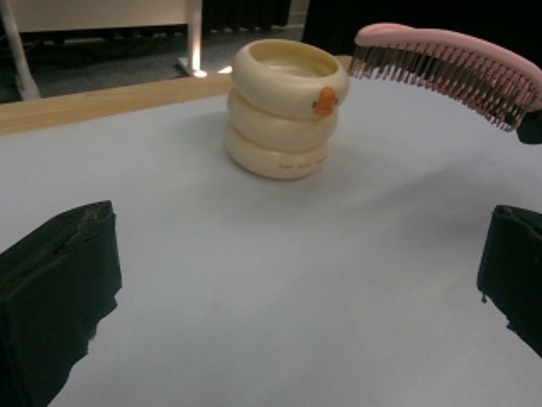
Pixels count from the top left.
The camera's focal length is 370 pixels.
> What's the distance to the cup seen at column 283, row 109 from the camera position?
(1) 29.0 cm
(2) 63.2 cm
1
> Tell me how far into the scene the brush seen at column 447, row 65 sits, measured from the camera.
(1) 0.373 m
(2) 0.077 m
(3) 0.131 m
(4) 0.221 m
4
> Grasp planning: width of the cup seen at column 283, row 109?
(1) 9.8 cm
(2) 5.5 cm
1
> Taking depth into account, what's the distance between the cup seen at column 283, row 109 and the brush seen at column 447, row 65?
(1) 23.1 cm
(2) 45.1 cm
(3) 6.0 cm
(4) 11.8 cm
4
